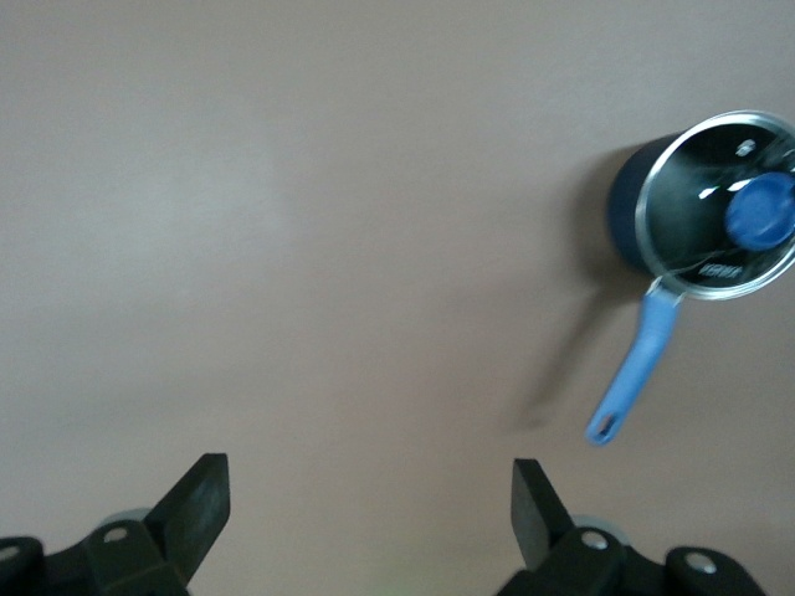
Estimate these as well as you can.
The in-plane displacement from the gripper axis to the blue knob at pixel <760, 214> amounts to 12.2 in right and 4.6 in up.
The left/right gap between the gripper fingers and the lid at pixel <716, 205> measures 12.0 in right.
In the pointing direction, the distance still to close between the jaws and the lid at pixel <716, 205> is 11.7 in.
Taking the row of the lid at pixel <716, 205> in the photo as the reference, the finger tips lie below it.
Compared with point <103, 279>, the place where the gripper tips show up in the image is lower.
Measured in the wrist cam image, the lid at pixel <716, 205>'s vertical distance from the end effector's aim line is 5.1 in up.
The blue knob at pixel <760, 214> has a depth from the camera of 15.7 in.
